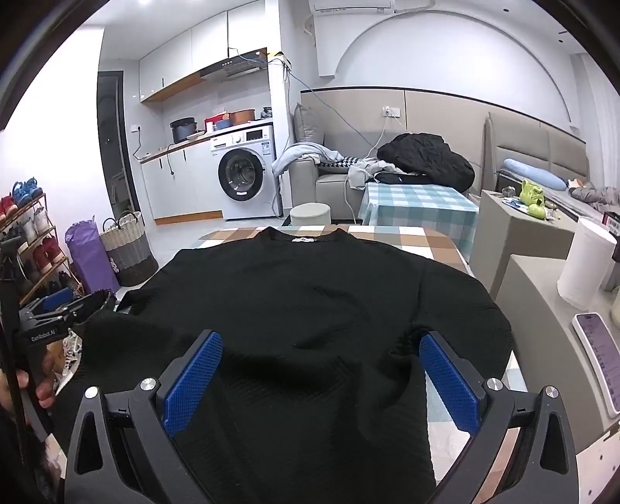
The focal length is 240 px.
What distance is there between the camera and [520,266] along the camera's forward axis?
29.2cm

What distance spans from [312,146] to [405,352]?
180.0 cm

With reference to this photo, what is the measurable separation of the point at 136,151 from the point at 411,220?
10.140ft

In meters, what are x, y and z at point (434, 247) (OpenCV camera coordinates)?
(0.250, -0.043, 0.462)

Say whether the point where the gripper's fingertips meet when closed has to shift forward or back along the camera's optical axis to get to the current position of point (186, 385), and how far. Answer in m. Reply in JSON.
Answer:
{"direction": "back", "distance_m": 0.058}

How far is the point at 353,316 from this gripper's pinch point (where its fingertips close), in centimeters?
16.9

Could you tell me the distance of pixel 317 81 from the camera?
6.449 feet

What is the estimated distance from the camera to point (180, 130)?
191.5cm

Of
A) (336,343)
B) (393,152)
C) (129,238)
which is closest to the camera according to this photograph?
(336,343)

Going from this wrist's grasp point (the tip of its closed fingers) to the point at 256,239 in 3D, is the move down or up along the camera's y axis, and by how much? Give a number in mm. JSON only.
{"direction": "up", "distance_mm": 102}

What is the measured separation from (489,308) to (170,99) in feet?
12.441

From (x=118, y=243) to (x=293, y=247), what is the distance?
1.427m

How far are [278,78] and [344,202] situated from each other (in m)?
1.244

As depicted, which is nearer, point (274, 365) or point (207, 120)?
point (274, 365)

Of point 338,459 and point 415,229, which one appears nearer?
point 338,459

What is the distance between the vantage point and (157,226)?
2.440m

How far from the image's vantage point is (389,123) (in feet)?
6.799

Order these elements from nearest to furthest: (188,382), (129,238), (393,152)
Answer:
(188,382)
(129,238)
(393,152)

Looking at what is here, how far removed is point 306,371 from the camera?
21.0 centimetres

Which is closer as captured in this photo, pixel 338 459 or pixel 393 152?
pixel 338 459

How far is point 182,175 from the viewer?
2117 mm

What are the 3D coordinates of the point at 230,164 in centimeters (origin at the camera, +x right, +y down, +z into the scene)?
(-80.5, -94.3, 191.0)

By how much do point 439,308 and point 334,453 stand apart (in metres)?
0.221

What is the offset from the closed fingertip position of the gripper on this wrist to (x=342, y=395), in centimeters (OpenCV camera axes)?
(2.2, 8.2, 6.7)

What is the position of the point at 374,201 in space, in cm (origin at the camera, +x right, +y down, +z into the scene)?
(28.2, -33.1, 112.4)

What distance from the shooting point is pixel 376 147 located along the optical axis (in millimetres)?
2137

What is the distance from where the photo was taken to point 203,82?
203.1cm
